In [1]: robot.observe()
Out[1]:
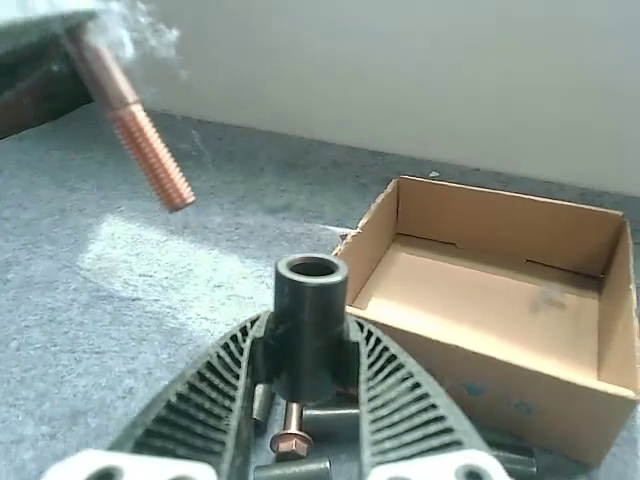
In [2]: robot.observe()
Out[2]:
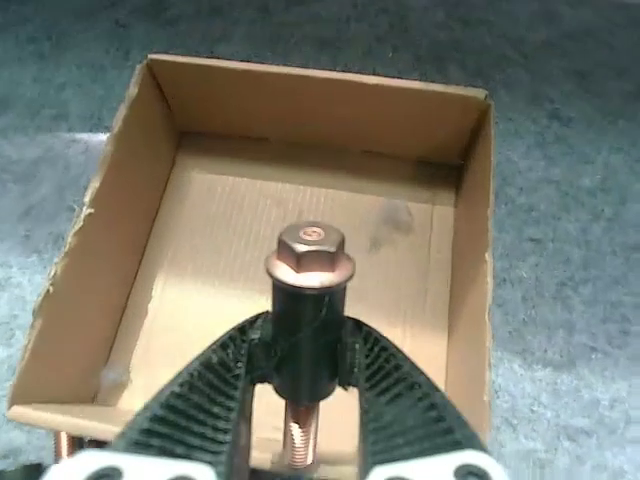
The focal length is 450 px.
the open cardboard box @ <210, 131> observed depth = 9.4 in
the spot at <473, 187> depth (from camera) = 7.9 in
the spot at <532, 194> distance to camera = 9.0 in
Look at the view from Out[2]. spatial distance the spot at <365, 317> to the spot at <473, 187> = 3.0 in
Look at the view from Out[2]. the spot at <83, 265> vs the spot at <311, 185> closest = The spot at <83, 265>
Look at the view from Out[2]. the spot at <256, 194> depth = 9.1 in
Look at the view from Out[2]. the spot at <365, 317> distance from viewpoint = 8.1 in
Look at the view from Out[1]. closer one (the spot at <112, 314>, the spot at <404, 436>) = The spot at <404, 436>
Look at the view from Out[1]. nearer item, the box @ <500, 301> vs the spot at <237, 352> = The spot at <237, 352>
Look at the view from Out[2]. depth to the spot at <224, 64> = 7.8 in
